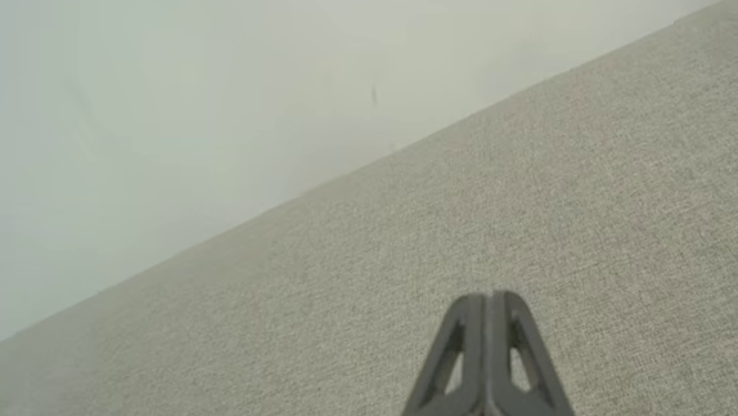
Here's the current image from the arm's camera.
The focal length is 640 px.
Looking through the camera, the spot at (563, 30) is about 0.58 m away.
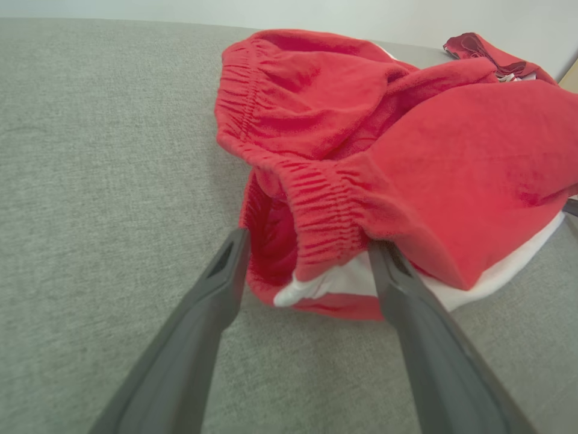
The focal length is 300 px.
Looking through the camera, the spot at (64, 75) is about 0.18 m away.
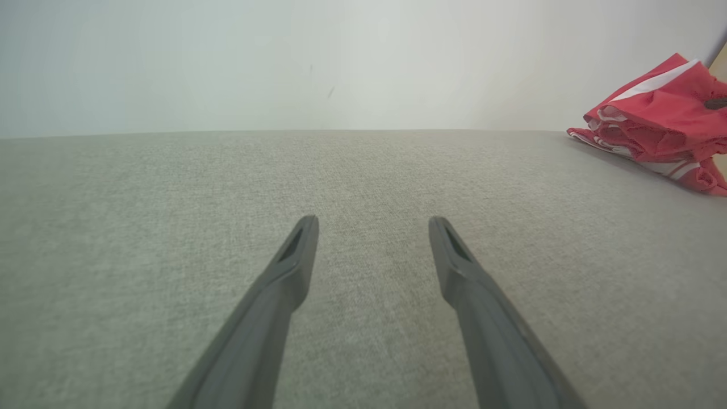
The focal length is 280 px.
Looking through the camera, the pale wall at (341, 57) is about 0.42 m away.
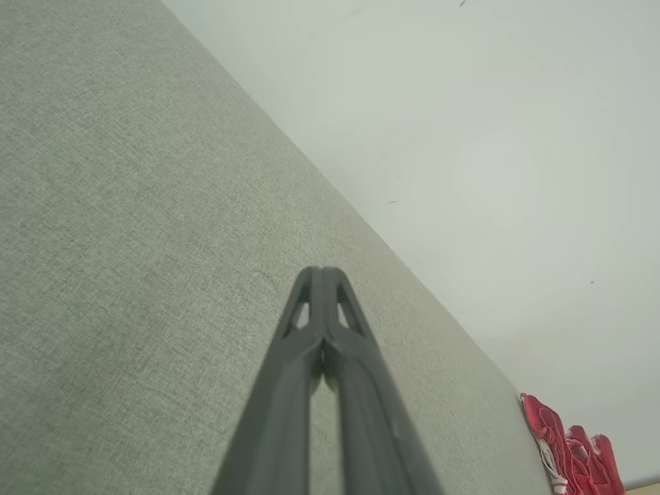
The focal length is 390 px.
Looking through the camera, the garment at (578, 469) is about 0.55 m away.
